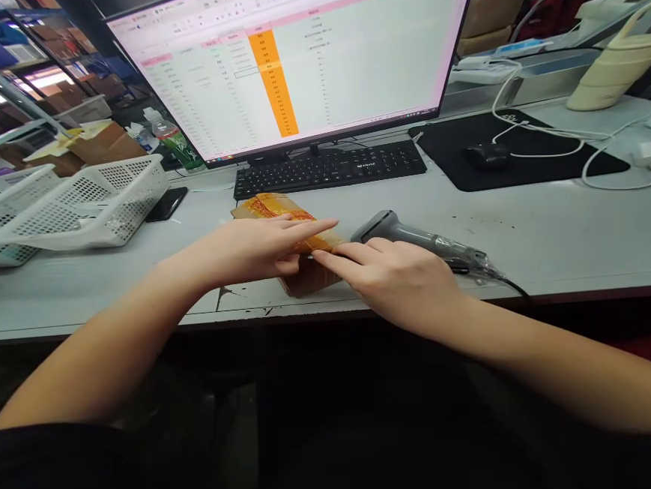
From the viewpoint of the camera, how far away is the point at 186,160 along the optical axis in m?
0.69

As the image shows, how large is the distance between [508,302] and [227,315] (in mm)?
388

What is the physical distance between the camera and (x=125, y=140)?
737 mm

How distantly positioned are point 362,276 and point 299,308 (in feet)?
0.61

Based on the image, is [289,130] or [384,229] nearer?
[384,229]

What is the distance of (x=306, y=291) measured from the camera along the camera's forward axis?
345 millimetres

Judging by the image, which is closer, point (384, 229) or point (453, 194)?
point (384, 229)

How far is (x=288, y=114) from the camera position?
18.64 inches

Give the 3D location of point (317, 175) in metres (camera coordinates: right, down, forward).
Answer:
(-0.021, -0.214, 0.555)

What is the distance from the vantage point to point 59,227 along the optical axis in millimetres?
567

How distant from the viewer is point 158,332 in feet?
0.61

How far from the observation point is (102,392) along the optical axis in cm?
16.7

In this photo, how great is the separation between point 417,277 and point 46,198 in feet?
3.14

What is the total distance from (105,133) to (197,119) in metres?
0.56

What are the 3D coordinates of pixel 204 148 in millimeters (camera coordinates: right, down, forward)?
(-278, -293, 500)

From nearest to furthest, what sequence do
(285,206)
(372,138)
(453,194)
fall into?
(285,206) → (453,194) → (372,138)

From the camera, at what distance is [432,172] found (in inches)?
21.03

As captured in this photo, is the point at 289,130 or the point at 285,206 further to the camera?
the point at 289,130

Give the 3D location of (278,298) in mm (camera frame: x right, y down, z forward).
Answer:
(-74, 112, 365)

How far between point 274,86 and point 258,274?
1.551 feet

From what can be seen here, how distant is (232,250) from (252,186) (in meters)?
0.44

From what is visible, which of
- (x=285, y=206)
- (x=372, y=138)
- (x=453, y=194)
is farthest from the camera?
(x=372, y=138)

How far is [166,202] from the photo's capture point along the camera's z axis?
0.63m
